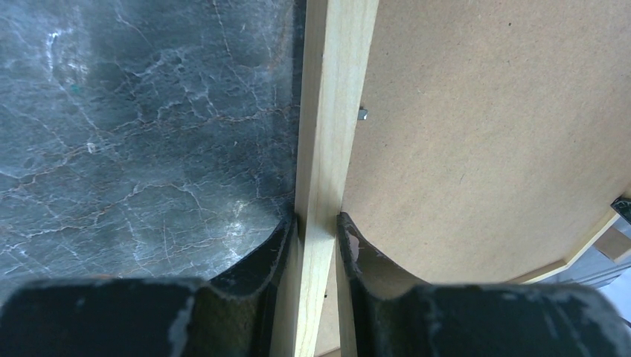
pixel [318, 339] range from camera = 242 millimeters.
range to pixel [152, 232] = 126 millimeters.
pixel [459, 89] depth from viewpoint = 134 millimeters.
